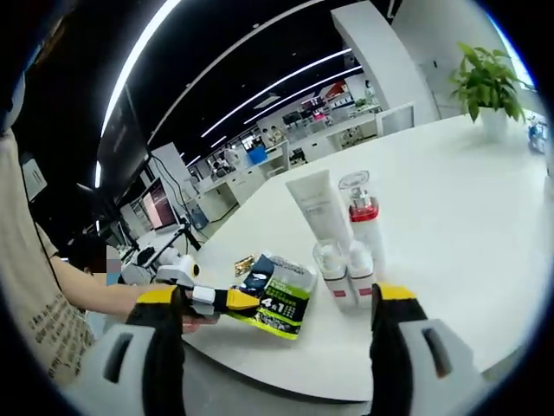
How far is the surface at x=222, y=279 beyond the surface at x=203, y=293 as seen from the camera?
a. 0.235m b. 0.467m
a
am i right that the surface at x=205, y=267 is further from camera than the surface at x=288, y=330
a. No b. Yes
b
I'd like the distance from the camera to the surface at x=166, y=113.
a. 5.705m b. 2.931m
b
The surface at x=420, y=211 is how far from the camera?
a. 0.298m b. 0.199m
a
